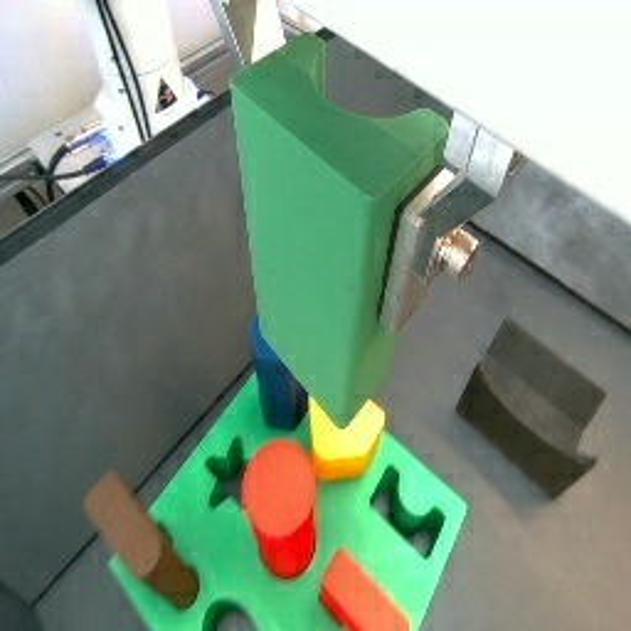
Input: How far from the camera would you say pixel (23, 294) is?
Output: 35.0 cm
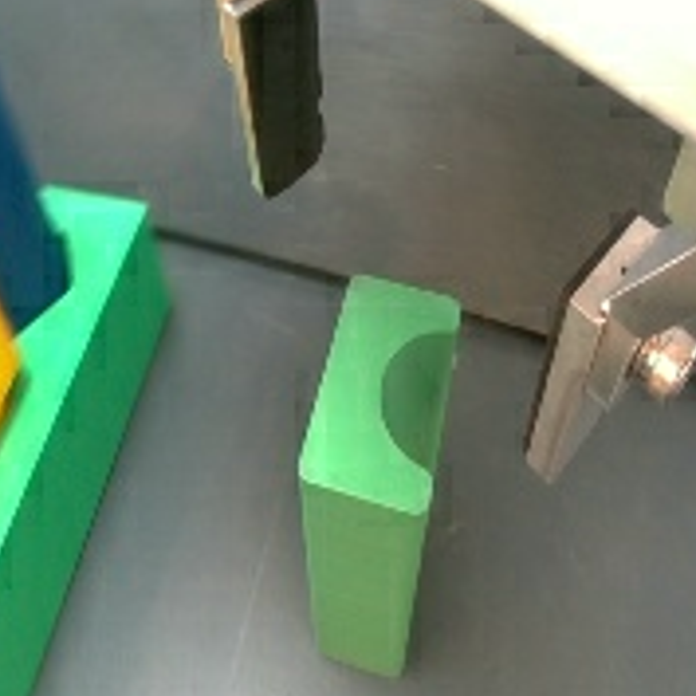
Input: How far from the camera would you say pixel (422, 678) is?
Output: 23.2 cm
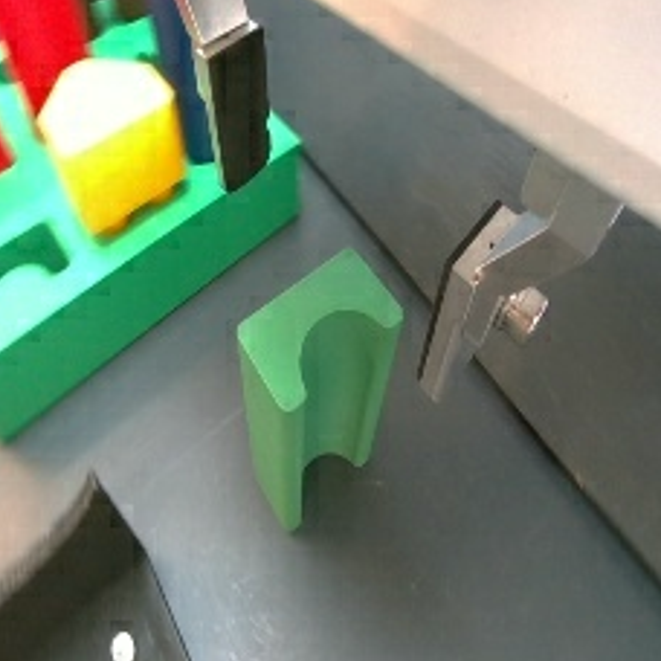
Input: How far from the camera would you say pixel (42, 427) is?
Output: 25.8 cm
